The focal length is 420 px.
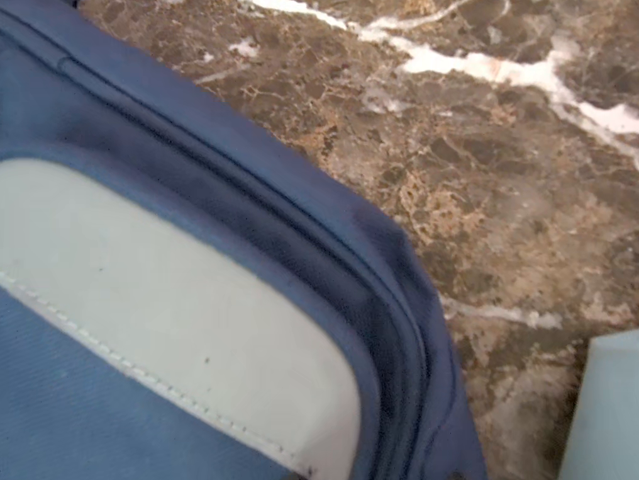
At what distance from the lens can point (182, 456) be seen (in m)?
0.106

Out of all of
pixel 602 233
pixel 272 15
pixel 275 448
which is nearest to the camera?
pixel 275 448

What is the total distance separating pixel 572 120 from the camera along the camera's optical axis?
0.140 m

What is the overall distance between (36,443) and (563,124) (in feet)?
0.592

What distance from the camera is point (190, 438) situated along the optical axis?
0.106 m

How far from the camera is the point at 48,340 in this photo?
0.115 metres

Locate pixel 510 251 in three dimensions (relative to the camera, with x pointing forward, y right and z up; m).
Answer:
(0.141, 0.067, -0.004)

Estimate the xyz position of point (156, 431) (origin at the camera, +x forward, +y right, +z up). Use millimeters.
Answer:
(108, -38, -42)

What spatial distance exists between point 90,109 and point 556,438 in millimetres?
186

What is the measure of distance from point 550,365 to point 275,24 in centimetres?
16.0

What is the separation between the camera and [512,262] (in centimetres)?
14.1

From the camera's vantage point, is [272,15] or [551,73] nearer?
[551,73]

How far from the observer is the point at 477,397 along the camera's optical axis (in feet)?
0.459

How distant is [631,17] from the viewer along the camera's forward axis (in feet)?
0.452

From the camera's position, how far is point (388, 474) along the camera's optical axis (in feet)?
0.358

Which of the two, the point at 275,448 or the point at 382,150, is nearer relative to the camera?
the point at 275,448

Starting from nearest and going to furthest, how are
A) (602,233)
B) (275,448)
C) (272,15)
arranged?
1. (275,448)
2. (602,233)
3. (272,15)

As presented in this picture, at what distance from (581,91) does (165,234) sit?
144 millimetres

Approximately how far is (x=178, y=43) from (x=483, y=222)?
145 millimetres

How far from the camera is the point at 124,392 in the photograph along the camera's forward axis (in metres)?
0.110

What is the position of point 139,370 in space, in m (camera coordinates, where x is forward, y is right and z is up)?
(0.109, -0.042, -0.029)

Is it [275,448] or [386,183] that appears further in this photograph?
[386,183]

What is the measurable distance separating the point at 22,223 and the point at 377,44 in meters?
0.128
